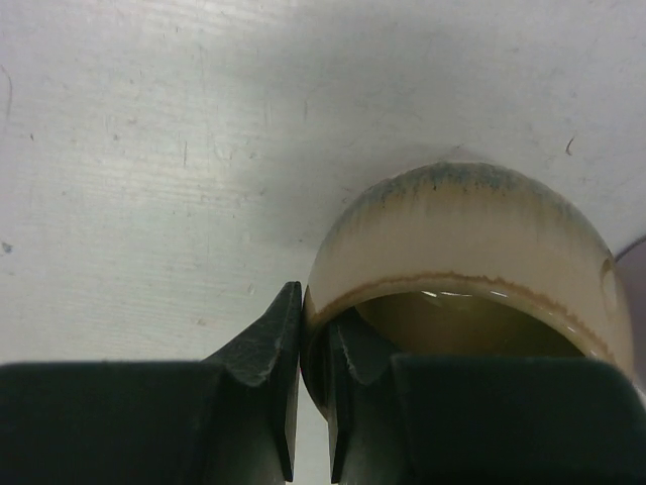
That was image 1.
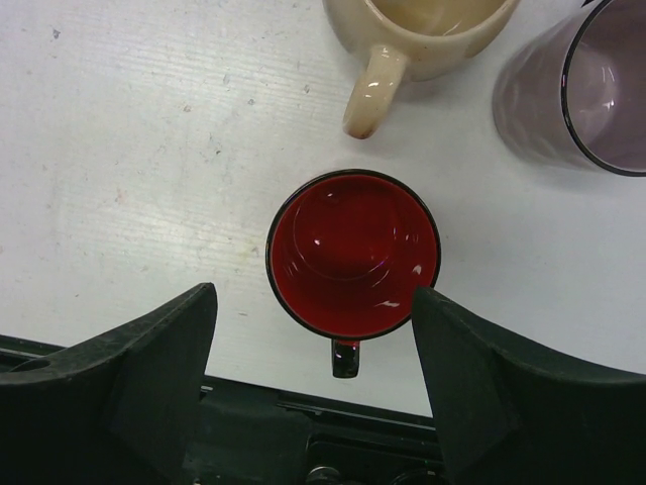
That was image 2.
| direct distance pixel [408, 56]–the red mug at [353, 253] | 13.4 cm |
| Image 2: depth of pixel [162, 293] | 29.2 cm |
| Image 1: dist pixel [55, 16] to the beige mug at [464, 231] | 15.8 cm |
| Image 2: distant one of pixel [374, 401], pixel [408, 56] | pixel [374, 401] |
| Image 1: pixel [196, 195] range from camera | 17.3 cm |
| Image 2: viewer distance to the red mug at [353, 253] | 27.9 cm |
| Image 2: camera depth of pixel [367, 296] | 25.0 cm |
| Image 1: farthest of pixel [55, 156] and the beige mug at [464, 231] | pixel [55, 156] |
